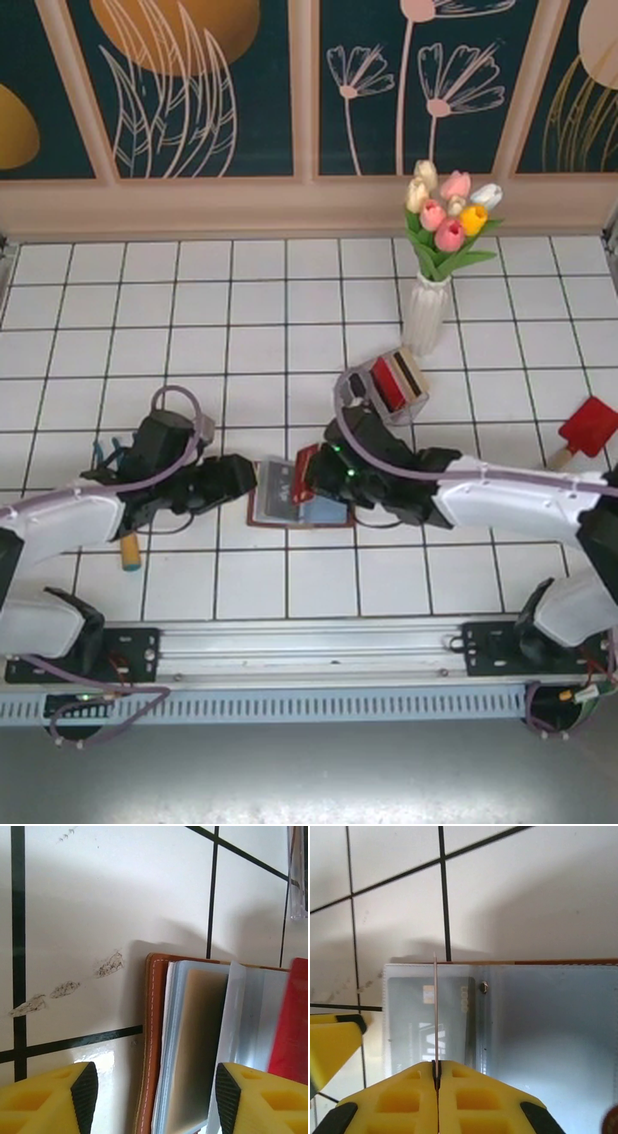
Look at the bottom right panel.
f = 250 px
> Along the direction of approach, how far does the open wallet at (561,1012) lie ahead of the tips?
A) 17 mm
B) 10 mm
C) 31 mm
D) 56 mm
C
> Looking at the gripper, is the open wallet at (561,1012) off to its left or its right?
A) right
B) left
A
